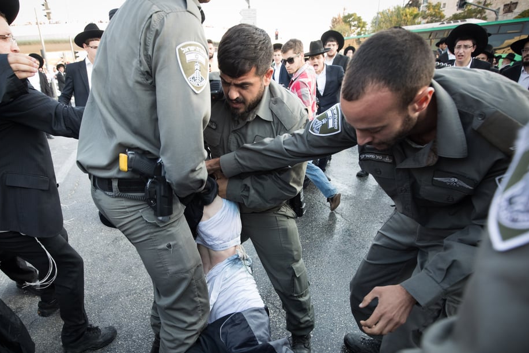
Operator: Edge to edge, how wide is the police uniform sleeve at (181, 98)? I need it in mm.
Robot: 153 millimetres
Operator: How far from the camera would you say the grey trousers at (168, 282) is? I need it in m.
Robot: 1.380 metres
